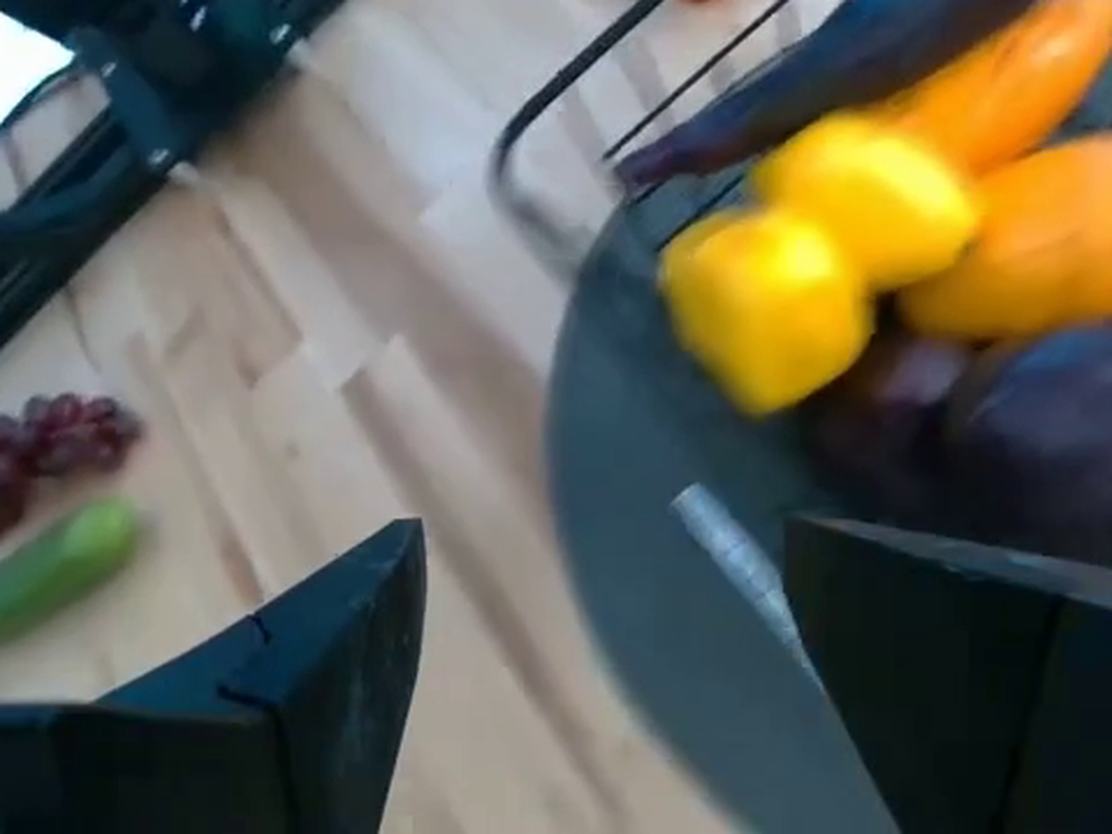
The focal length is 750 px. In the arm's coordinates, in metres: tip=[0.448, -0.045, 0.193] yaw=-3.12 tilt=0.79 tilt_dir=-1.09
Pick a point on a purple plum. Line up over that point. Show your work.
Purple plum: pixel (1069, 441)
Going straight down, the gripper lands at: (785, 628)
Gap right in the image ≈ 0.082 m
Gap up in the image ≈ 0.036 m
Image right, in the arm's axes = (cos(yaw), sin(yaw)) = (cos(-3.12), sin(-3.12)) = (-1.000, -0.022)
Image up, in the arm's axes = (-sin(yaw), cos(yaw)) = (0.022, -1.000)
Move = gap right × image right + gap up × image up = 0.082 × (-1.000, -0.022) + 0.036 × (0.022, -1.000) = (-0.081, -0.038) m
Goal = tip + move = (0.448, -0.045) + (-0.081, -0.038) = (0.367, -0.083) m
Distance to move = √((-0.081)² + (-0.038)²) = 0.089 m
Already lined up (within 0.02 m)? 0.089 ≥ 0.02, so no
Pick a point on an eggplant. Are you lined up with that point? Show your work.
Eggplant: pixel (825, 82)
Going straight down, the gripper lands at: (785, 628)
Gap right in the image ≈ 0.041 m
Gap up in the image ≈ 0.169 m
Image right, in the arm's axes = (cos(yaw), sin(yaw)) = (cos(-3.12), sin(-3.12)) = (-1.000, -0.022)
Image up, in the arm's axes = (-sin(yaw), cos(yaw)) = (0.022, -1.000)
Move = gap right × image right + gap up × image up = 0.041 × (-1.000, -0.022) + 0.169 × (0.022, -1.000) = (-0.037, -0.170) m
Goal = tip + move = (0.448, -0.045) + (-0.037, -0.170) = (0.411, -0.215) m
Distance to move = √((-0.037)² + (-0.170)²) = 0.174 m
Lined up (within 0.02 m)? 0.174 ≥ 0.02, so no
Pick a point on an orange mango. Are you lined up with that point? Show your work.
Orange mango: pixel (1080, 221)
Going straight down, the gripper lands at: (785, 628)
Gap right in the image ≈ 0.106 m
Gap up in the image ≈ 0.114 m
Image right, in the arm's axes = (cos(yaw), sin(yaw)) = (cos(-3.12), sin(-3.12)) = (-1.000, -0.022)
Image up, in the arm's axes = (-sin(yaw), cos(yaw)) = (0.022, -1.000)
Move = gap right × image right + gap up × image up = 0.106 × (-1.000, -0.022) + 0.114 × (0.022, -1.000) = (-0.103, -0.116) m
Goal = tip + move = (0.448, -0.045) + (-0.103, -0.116) = (0.345, -0.161) m
Distance to move = √((-0.103)² + (-0.116)²) = 0.155 m
Lined up (within 0.02 m)? 0.155 ≥ 0.02, so no
